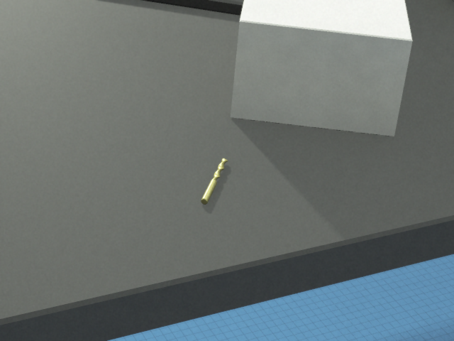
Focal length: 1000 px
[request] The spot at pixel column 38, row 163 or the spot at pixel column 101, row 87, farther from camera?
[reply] The spot at pixel column 101, row 87 lies farther out.
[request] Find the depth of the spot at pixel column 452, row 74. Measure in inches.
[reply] Maybe 30.5 inches.
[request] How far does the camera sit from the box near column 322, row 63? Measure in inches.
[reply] Close to 25.7 inches.
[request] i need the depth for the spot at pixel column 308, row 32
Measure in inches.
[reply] Its depth is about 25.3 inches.
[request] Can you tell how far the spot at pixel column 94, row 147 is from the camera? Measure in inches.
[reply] Maybe 24.8 inches.
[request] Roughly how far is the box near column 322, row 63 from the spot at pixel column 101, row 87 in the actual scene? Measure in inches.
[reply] Around 6.3 inches.
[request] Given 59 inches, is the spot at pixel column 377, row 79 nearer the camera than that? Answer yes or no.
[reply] Yes
